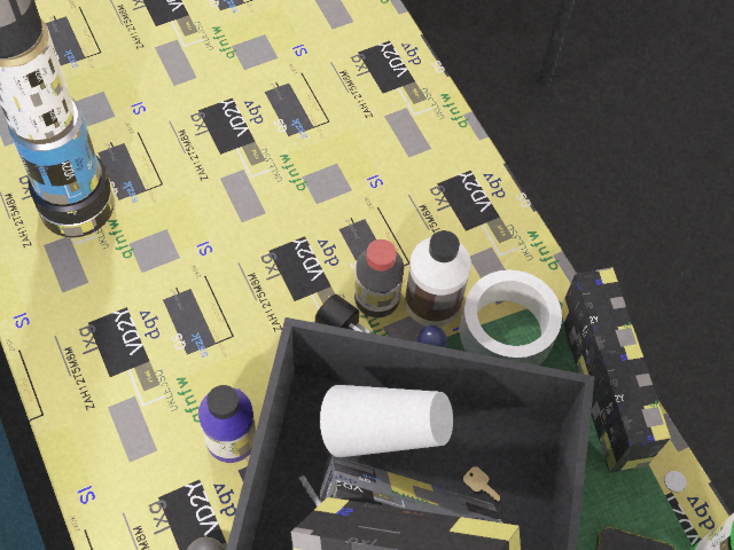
So how far away from us is the bottle at (437,280) in this picture?
a. 110.6 centimetres
b. 72.7 centimetres
c. 168.3 centimetres

a

Find the distance between the bottle at (437,280) and the cup at (383,419).
a. 9.0 centimetres
b. 2.4 centimetres
c. 17.5 centimetres
d. 4.6 centimetres

c

How far does the camera sit from pixel (502,432)?
a. 113.3 centimetres
b. 496.4 centimetres
c. 237.2 centimetres

a

I want to know how far the ball at (432,336) is from the camera.
a. 55.4 centimetres
b. 114.8 centimetres
c. 79.7 centimetres
d. 165.3 centimetres

b

How much distance separates the camera from the cup at (383,419)?
a. 30.8 centimetres
b. 67.5 centimetres
c. 45.6 centimetres
d. 100.0 centimetres

d

Along the viewing direction, how far away is pixel (361,409)?
a. 63.5 centimetres
b. 39.8 centimetres
c. 101.2 centimetres
d. 161.3 centimetres

c

Length of the straight line joining pixel (325,469) and the ball at (432,336)?
a. 8.3 centimetres
b. 17.8 centimetres

b

